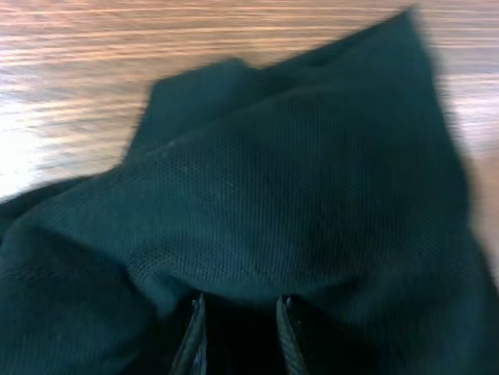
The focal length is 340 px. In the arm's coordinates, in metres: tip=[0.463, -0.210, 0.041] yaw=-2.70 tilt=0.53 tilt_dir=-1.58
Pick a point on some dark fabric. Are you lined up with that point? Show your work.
Dark fabric: pixel (283, 192)
Going straight down, the gripper lands at: (234, 300)
Gap right in the picture ≈ 0.015 m
Gap up in the picture ≈ 0.033 m
Picture right, in the arm's axes = (cos(yaw), sin(yaw)) = (cos(-2.70), sin(-2.70)) = (-0.904, -0.427)
Picture up, in the arm's axes = (-sin(yaw), cos(yaw)) = (0.427, -0.904)
Move = gap right × picture right + gap up × picture up = 0.015 × (-0.904, -0.427) + 0.033 × (0.427, -0.904) = (0.001, -0.036) m
New position = tip + move = (0.463, -0.210) + (0.001, -0.036) = (0.464, -0.246) m
Distance to move = √(0.001² + (-0.036)²) = 0.036 m
Lined up (within 0.02 m)? 0.036 ≥ 0.02, so no
